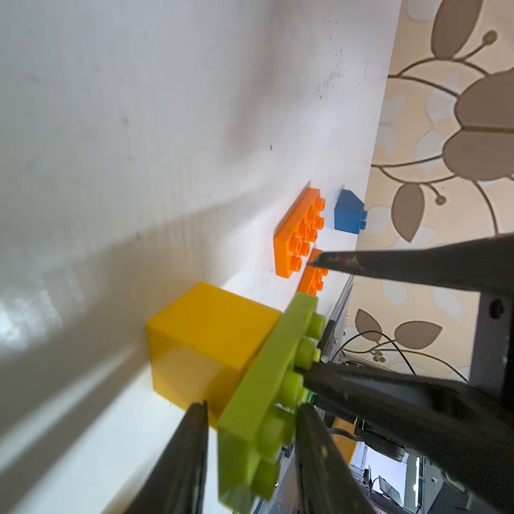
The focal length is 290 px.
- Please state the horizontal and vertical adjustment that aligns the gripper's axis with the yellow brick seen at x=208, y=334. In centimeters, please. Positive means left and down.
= [1.5, -2.3]
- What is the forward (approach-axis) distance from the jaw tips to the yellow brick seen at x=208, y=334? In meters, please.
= 0.012
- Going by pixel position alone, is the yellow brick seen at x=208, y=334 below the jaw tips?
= no
